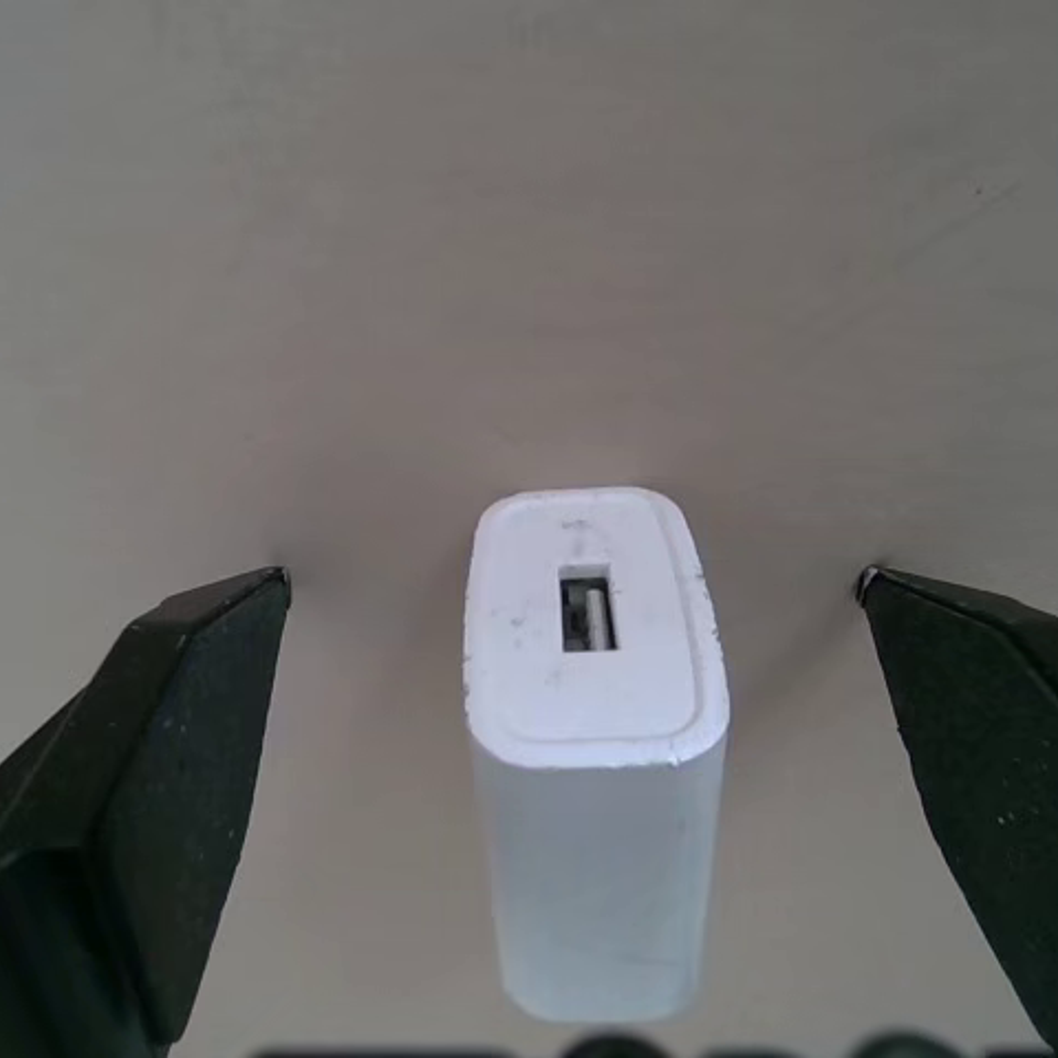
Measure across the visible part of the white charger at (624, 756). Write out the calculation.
True size ≈ 2.2 cm
Edges: (474, 756), (724, 756)
Size in pixels = 724 − 474 = 250 px
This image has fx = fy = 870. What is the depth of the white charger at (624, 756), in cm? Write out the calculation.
Distance from the camera = focal length × true size / size in pixels = 870 × 2.2 / 250 = 7.7 cm
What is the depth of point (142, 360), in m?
0.09
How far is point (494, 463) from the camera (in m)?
0.10
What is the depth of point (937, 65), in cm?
7.3
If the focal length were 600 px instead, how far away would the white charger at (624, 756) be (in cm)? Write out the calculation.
Distance from the camera = focal length × true size / size in pixels = 600 × 2.2 / 250 = 5.3 cm
